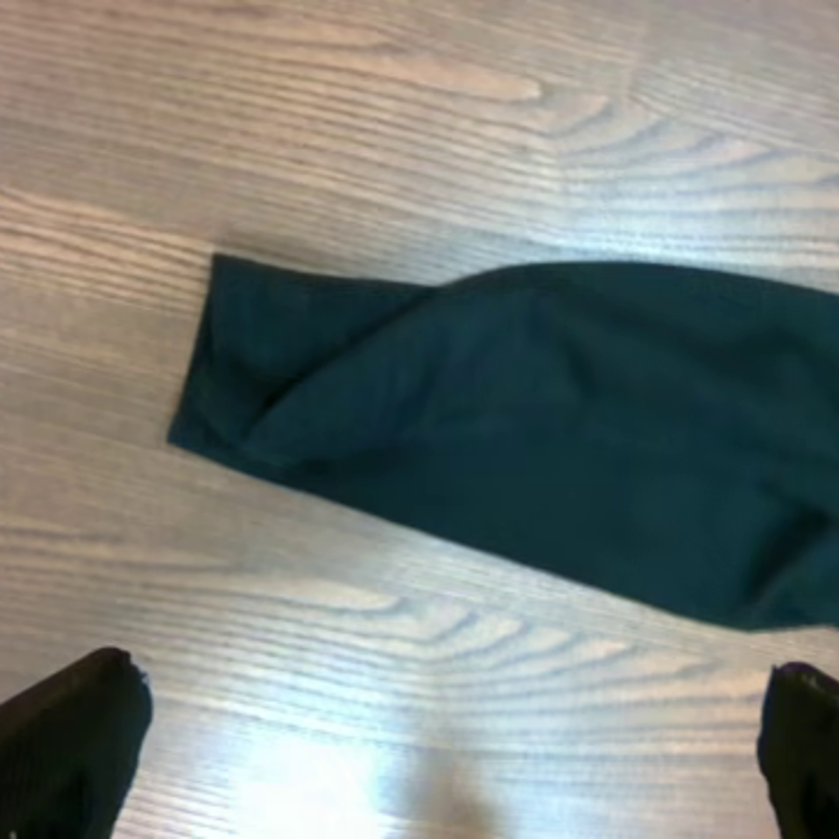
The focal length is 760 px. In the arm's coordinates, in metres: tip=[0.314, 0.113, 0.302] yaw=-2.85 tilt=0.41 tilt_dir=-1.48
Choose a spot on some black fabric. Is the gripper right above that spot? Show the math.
Black fabric: at (728, 443)
Going straight down, the gripper lands at: (403, 453)
Error right in the picture ≈ 0.177 m
Error up in the picture ≈ 0.005 m
Picture right, in the arm's axes = (cos(yaw), sin(yaw)) = (cos(-2.85), sin(-2.85)) = (-0.958, -0.287)
Picture up, in the arm's axes = (-sin(yaw), cos(yaw)) = (0.287, -0.958)
Move = error right · picture right + error up · picture up = 0.177 · (-0.958, -0.287) + 0.005 · (0.287, -0.958) = (-0.168, -0.056) m
New position = tip + move = (0.314, 0.113) + (-0.168, -0.056) = (0.146, 0.057) m
Distance to move = √((-0.168)² + (-0.056)²) = 0.177 m
Lined up (within 0.02 m)? 0.177 ≥ 0.02, so no
